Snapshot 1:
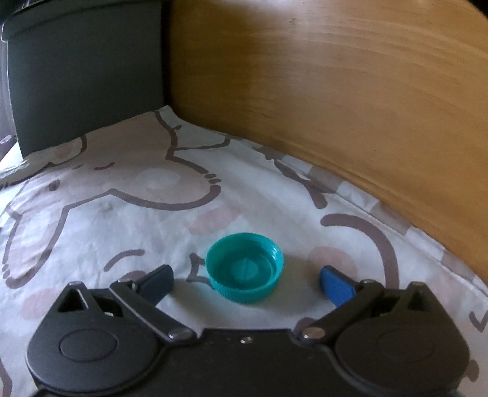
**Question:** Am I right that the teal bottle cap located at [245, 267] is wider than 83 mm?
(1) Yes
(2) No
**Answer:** (2)

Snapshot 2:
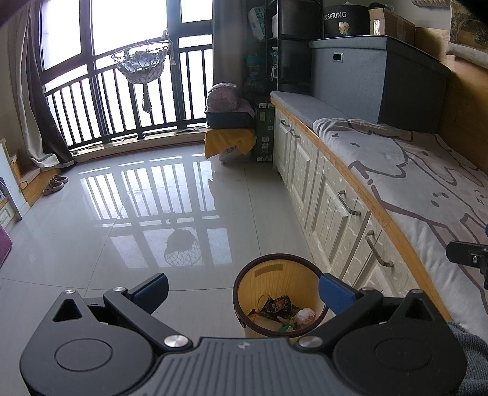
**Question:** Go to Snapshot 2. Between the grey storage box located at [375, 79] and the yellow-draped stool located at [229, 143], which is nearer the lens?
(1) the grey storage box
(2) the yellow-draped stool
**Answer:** (1)

